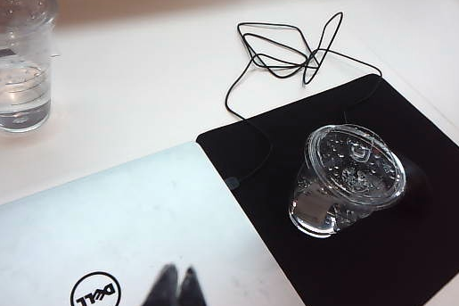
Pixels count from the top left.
Need depth of the laptop lid at x=42, y=244 from the camera. Give it in inches. Just the number. If something is missing from the image, reply "NOT_FOUND".
14.1

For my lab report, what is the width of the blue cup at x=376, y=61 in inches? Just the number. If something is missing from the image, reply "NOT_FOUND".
NOT_FOUND

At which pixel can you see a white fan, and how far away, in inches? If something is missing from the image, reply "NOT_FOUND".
NOT_FOUND

Where in the image do you see any cup, and how far from the camera (in inches)? If something is missing from the image, reply "NOT_FOUND".
x=345, y=181, 14.6 in

